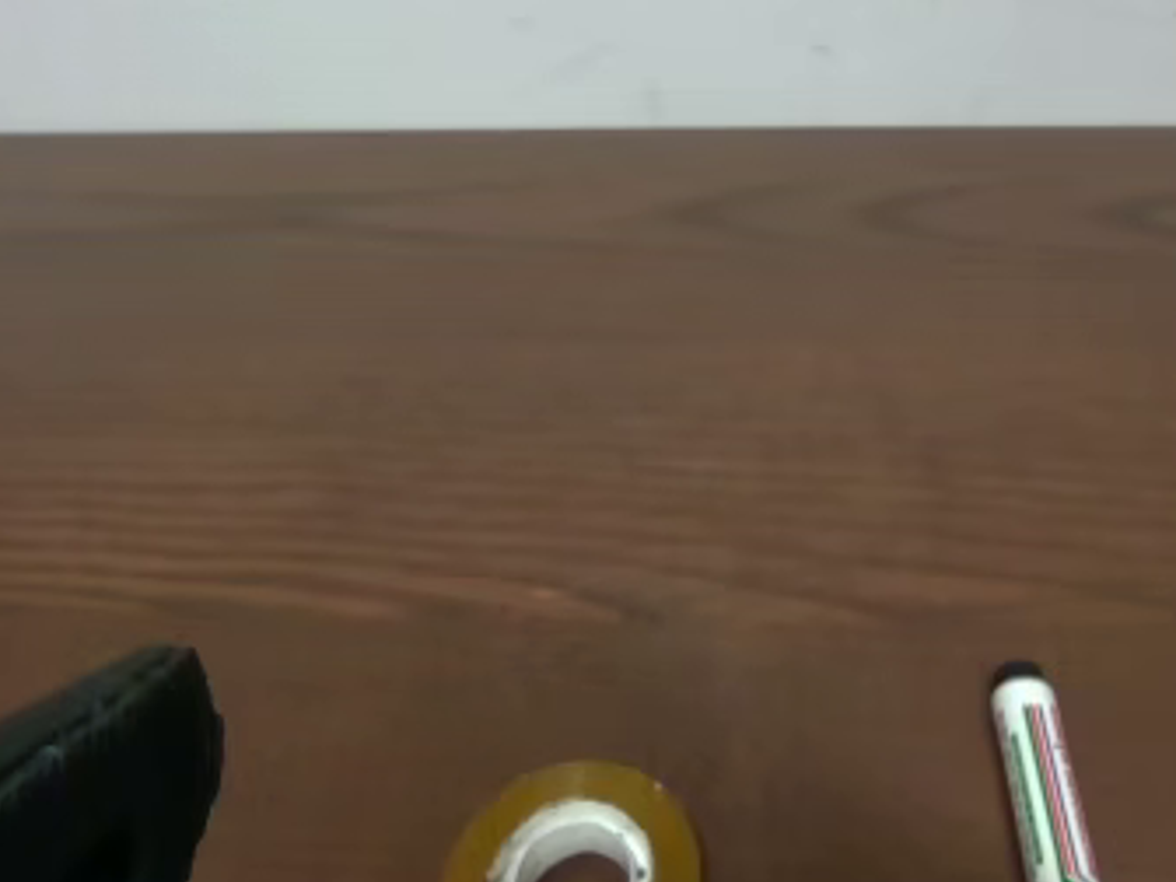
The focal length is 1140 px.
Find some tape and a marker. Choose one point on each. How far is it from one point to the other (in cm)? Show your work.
Tape: pixel (579, 806), depth ≈ 25.2 cm
Marker: pixel (1023, 701), depth ≈ 27.6 cm
Difference in the image plane ≈ 10.6 cm
Depth difference = 27.6 - 25.2 = 2.4 cm
Total distance = √(difference in the image plane² + depth difference²) = √(10.6² + 2.4²) = 10.9 cm
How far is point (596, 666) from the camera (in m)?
0.31
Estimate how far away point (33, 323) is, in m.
0.46
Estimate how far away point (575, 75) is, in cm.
58.5
